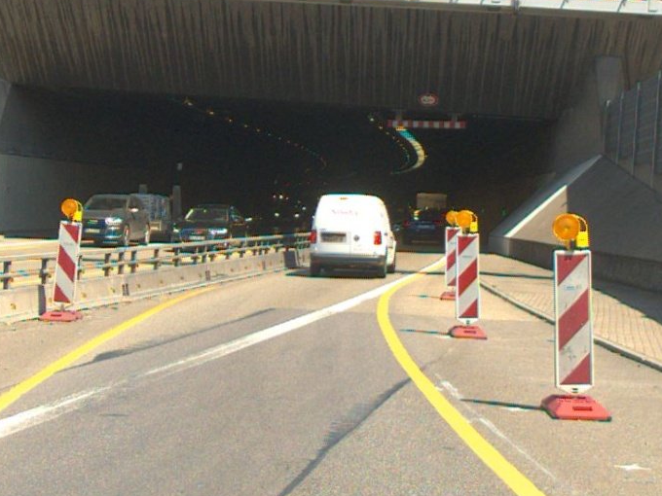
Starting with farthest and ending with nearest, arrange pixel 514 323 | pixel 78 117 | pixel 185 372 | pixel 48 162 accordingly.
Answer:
pixel 78 117
pixel 48 162
pixel 514 323
pixel 185 372

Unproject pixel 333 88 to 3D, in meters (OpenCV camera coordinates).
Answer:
(0.09, -5.87, 60.56)

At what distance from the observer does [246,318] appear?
20.9m

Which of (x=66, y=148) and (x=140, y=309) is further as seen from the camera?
(x=66, y=148)

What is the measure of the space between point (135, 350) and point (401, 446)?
6.16m

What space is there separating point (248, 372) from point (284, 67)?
46074mm

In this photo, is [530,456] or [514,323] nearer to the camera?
[530,456]

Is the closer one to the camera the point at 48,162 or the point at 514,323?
the point at 514,323

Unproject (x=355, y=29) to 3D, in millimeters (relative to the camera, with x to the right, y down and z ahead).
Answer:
(882, -7625, 57853)

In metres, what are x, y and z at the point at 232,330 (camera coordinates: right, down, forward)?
(-1.20, 0.96, 19.14)

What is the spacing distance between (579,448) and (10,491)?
13.4 ft

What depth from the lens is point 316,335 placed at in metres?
18.7

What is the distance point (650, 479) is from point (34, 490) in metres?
3.62

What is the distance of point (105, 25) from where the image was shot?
58.8 m

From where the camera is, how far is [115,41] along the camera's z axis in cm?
5953

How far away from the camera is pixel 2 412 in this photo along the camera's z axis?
446 inches

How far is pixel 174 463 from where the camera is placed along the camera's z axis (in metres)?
9.38

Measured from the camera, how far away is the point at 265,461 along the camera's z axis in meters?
9.70

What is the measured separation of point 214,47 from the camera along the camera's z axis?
59.2 m

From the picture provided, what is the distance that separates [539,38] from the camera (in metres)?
57.4

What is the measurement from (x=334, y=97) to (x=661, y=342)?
4300 centimetres

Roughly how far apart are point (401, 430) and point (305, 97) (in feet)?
166

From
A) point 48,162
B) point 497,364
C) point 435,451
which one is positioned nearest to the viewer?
point 435,451
